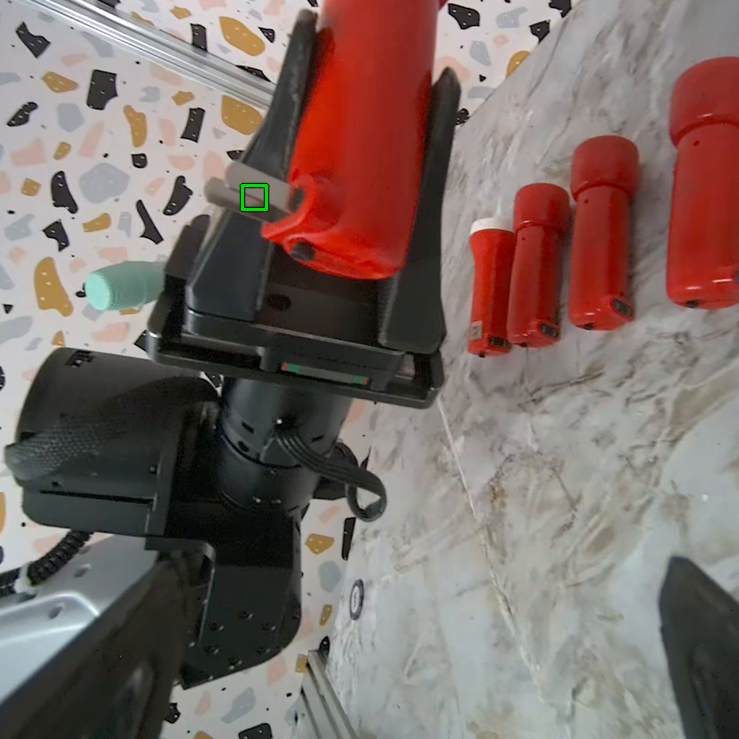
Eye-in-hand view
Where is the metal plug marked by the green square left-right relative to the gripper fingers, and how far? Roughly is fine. Left: 4cm.
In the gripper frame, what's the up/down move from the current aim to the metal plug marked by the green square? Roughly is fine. Up: 6cm.
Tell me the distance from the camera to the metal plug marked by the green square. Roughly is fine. 11cm.
